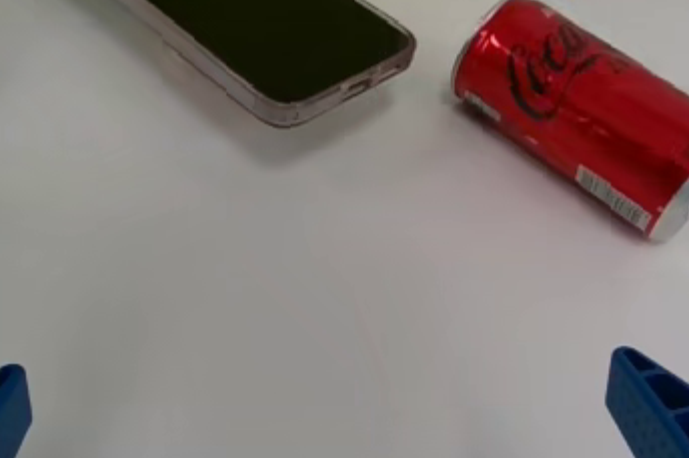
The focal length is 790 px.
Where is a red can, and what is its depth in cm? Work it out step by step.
Position in the image: (595, 113)
Endpoints: (551, 169), (631, 59)
Size in the image = sqrt((631 - 551)**2 + (169 - 59)**2) = 136 px
Physical size ~ 5.2 cm
Depth = focal length * physical size / size in the image = 790 * 5.2 / 136 = 30.2 cm
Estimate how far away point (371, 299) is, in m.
0.257
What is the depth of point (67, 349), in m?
0.219
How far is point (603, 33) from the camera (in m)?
0.430
